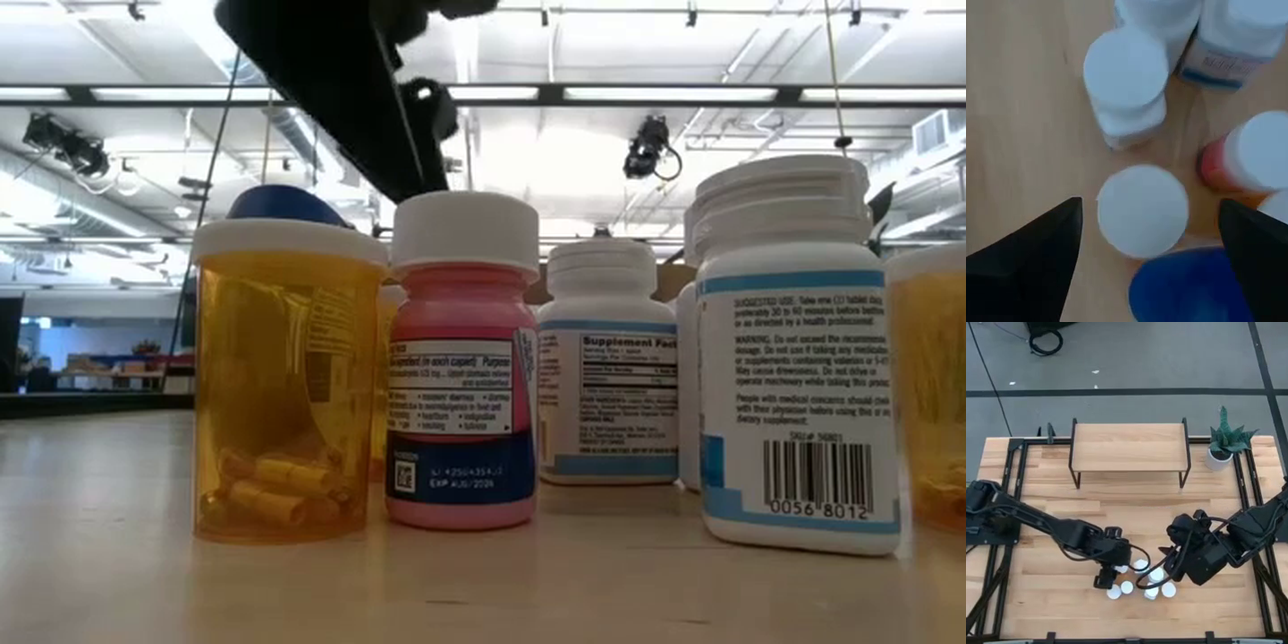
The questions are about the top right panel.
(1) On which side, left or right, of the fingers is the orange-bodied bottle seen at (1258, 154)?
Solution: right
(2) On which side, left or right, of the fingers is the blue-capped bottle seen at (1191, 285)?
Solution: right
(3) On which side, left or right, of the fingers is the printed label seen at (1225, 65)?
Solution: right
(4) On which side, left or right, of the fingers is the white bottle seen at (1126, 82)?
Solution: left
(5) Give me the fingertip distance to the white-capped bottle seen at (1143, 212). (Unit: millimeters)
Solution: The fingertips are 31 millimeters from the white-capped bottle seen at (1143, 212).
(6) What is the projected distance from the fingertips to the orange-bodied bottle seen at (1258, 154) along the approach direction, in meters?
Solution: Looks like 0.033 meters.
